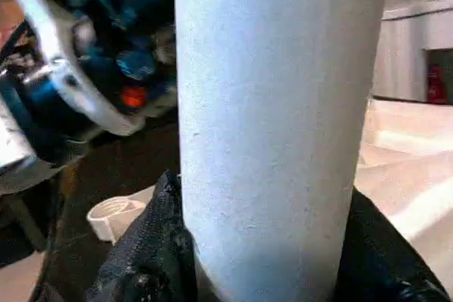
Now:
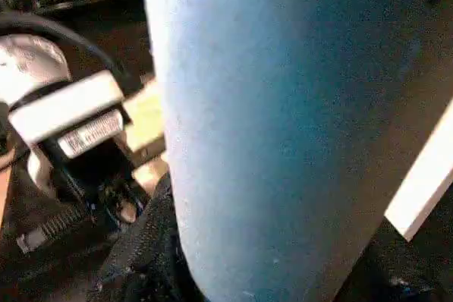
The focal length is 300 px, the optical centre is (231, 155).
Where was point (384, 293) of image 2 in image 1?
on the gripper
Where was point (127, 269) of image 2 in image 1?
on the gripper
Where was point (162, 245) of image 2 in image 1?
on the gripper
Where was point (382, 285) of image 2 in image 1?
on the gripper
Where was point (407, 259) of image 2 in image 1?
on the gripper
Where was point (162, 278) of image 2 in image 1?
on the gripper
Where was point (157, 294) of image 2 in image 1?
on the gripper
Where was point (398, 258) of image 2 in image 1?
on the gripper
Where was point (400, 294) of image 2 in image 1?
on the gripper
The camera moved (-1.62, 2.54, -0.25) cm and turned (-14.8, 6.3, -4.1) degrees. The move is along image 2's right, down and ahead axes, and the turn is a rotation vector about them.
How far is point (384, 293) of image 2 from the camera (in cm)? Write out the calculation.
Match in image 1: it moves with the camera, so can't triangulate
Estimated depth ≈ 6.8 cm
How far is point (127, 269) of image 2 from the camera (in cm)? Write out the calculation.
Match in image 1: it moves with the camera, so can't triangulate
Estimated depth ≈ 6.8 cm
